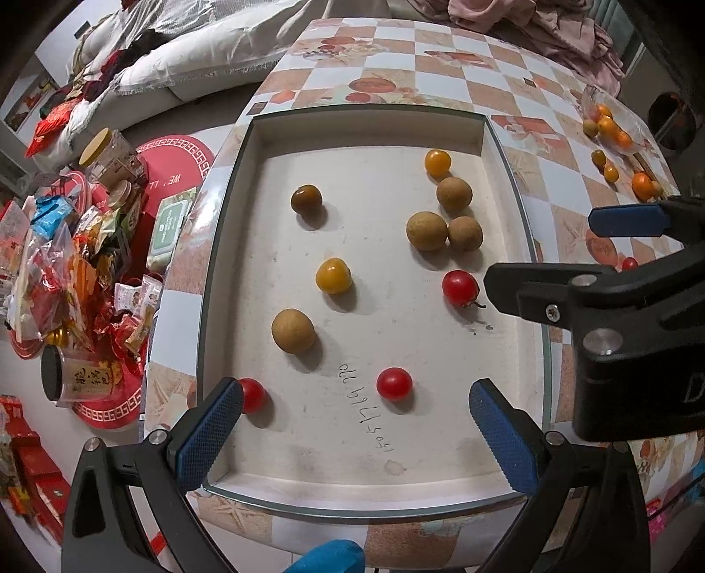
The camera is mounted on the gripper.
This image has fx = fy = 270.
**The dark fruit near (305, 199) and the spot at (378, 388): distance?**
13.1 cm

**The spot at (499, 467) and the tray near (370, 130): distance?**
28.7 cm

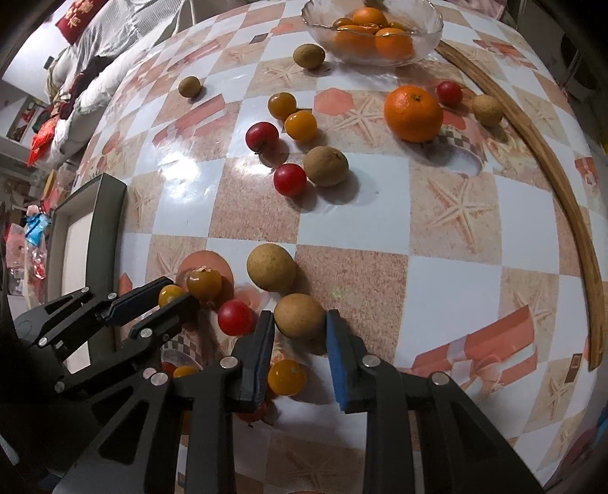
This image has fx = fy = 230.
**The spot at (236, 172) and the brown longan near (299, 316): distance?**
11.2 cm

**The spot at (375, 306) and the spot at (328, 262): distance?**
3.6 cm

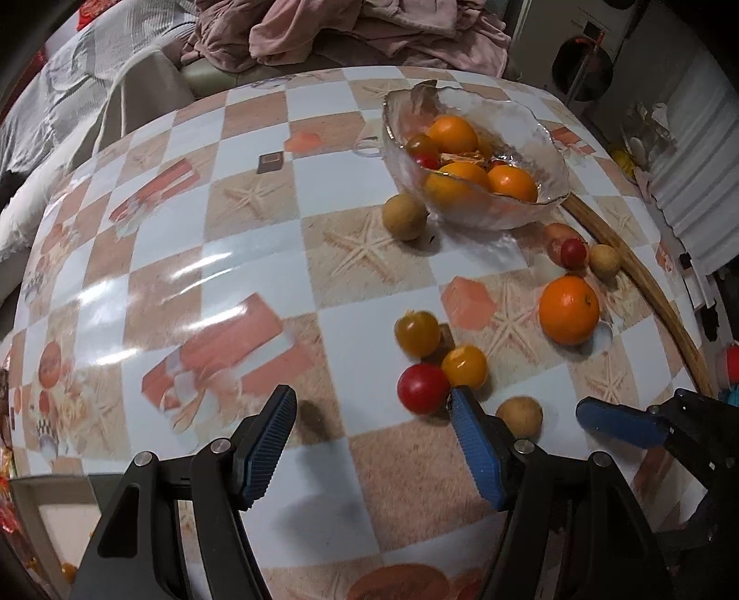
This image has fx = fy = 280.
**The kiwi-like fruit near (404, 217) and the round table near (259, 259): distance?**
8.4 cm

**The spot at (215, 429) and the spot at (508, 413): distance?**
13.9 cm

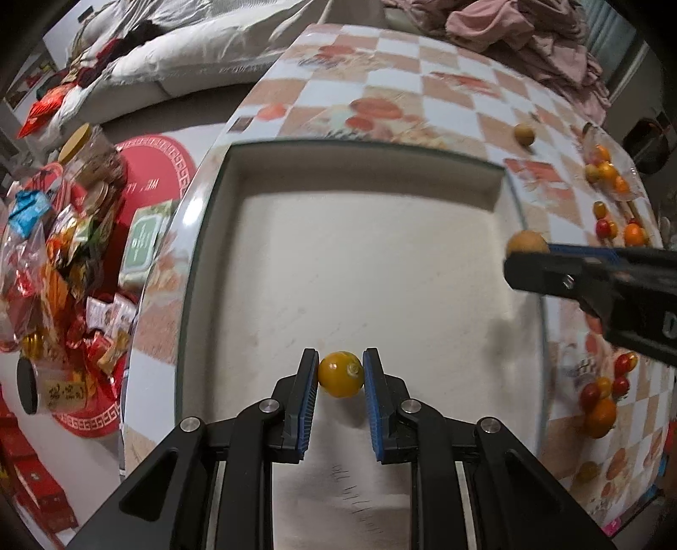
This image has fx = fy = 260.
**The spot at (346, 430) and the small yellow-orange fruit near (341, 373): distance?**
5.0 cm

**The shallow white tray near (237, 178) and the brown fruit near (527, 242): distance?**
18.5 cm

